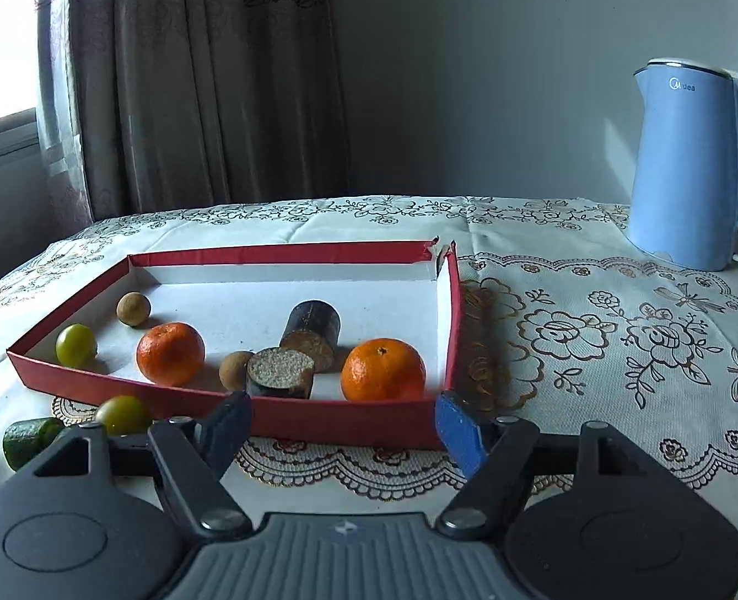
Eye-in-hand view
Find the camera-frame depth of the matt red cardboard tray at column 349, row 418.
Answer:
18.5 cm.
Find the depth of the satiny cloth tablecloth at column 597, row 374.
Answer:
23.0 cm.
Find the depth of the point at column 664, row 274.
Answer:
34.8 cm.
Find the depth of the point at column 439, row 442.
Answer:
18.9 cm.
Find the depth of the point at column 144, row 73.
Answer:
68.3 cm.
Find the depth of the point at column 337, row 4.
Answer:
108.9 cm.
